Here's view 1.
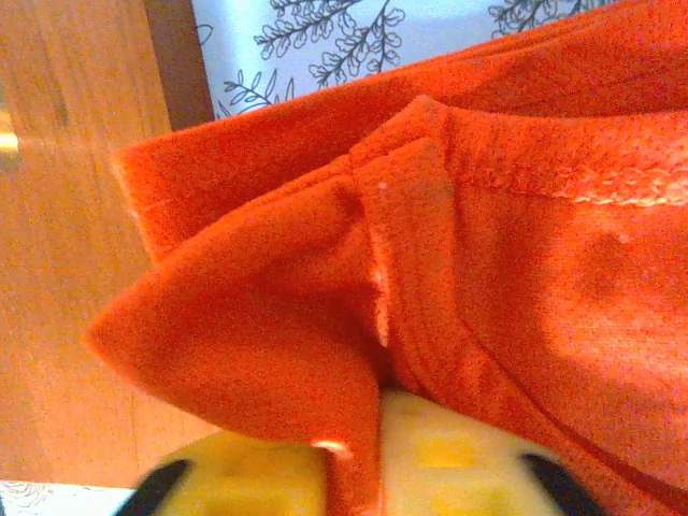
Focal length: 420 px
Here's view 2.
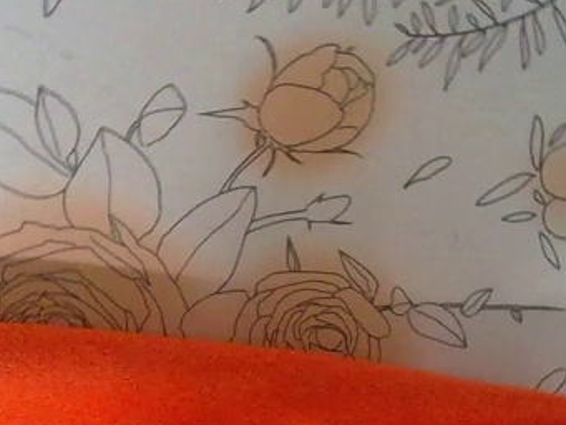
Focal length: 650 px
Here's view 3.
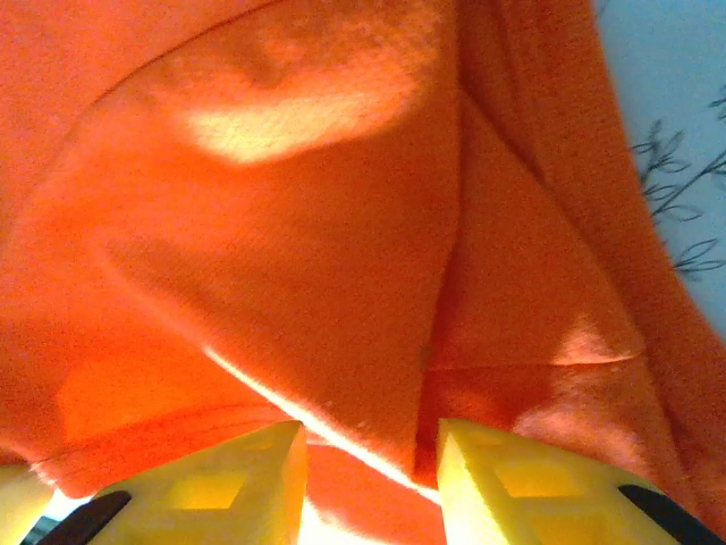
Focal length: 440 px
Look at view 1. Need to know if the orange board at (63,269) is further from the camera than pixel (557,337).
yes
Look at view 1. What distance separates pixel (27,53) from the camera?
10 cm
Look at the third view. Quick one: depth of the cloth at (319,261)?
10 cm
